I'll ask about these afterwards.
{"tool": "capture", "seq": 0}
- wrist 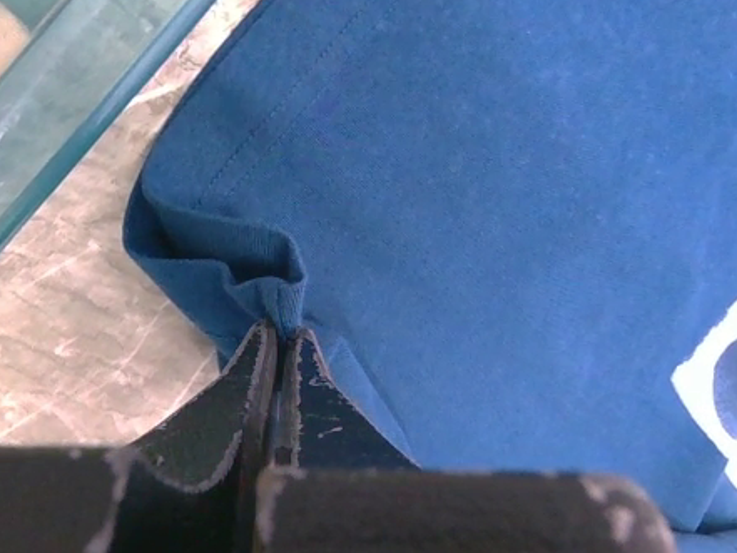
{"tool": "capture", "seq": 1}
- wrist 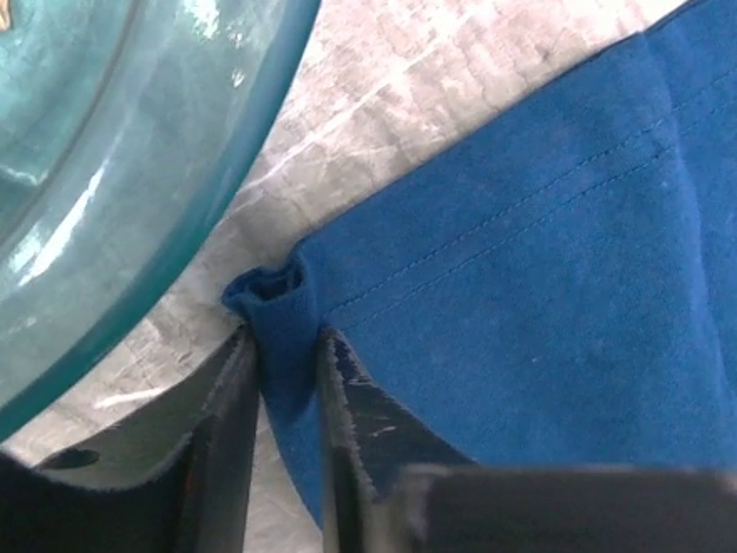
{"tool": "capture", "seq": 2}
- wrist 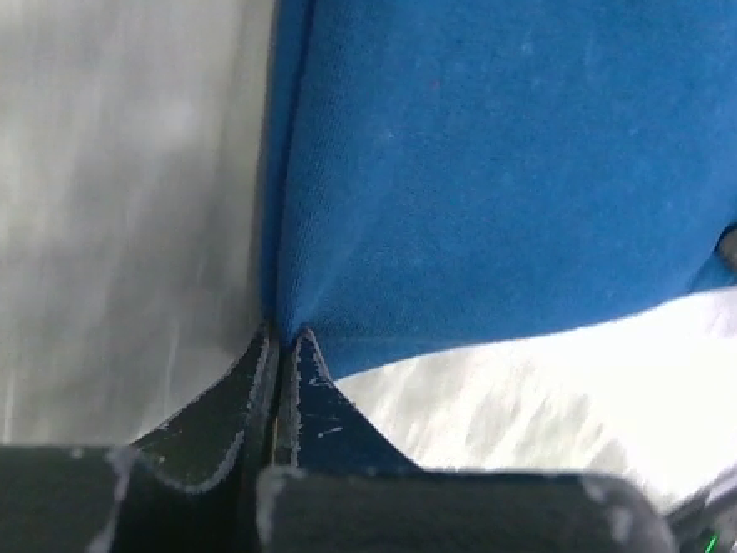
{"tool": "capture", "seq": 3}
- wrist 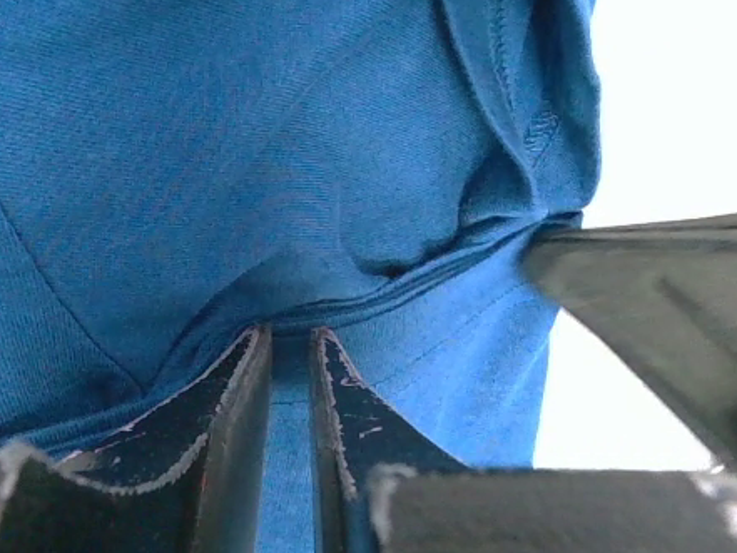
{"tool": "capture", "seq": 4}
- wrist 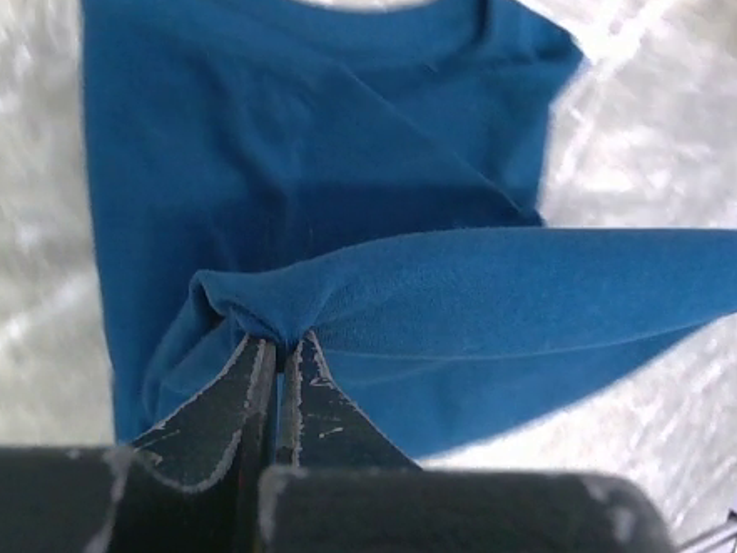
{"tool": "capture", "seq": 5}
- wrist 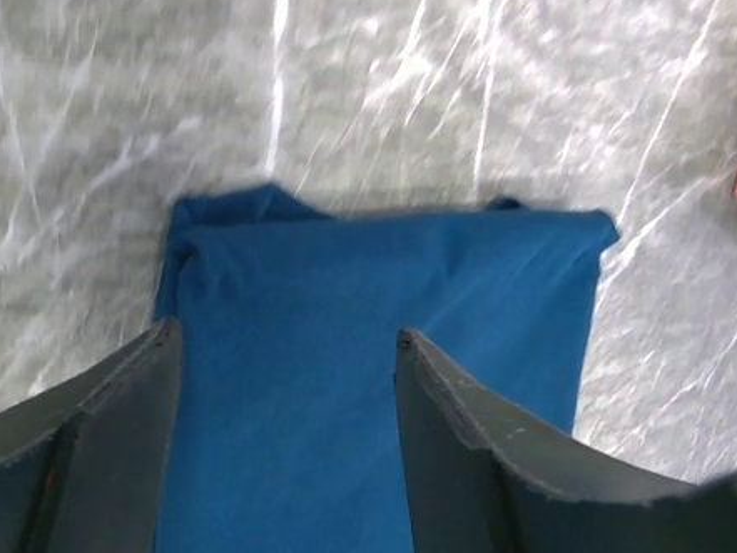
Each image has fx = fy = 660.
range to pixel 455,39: 0.270 metres
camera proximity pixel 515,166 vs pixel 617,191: Pixel 515,166
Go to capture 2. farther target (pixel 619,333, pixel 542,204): Pixel 619,333
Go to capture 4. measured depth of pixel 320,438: 0.084 metres
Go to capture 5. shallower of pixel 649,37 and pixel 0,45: Pixel 0,45
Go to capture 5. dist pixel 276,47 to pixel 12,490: 0.186 metres
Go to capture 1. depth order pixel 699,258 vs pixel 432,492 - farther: Pixel 699,258
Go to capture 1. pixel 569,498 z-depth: 0.034 metres
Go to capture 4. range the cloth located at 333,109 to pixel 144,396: 0.142 metres
